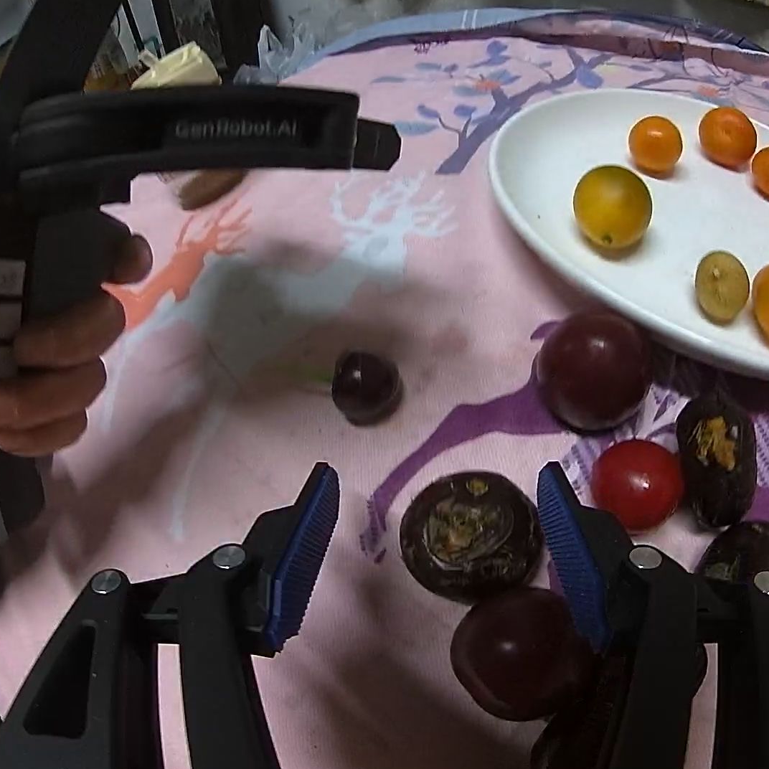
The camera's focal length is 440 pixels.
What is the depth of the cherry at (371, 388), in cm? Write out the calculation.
Actual span ≈ 2.6 cm
Opposite edges: (331, 388), (403, 388)
Span in pixels = 403 - 331 = 72 px
Distance = focal length * actual span / span in pixels = 440 * 2.6 / 72 = 15.9 cm
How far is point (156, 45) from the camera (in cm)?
128.9
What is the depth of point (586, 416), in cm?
14.0
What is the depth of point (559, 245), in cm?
19.7
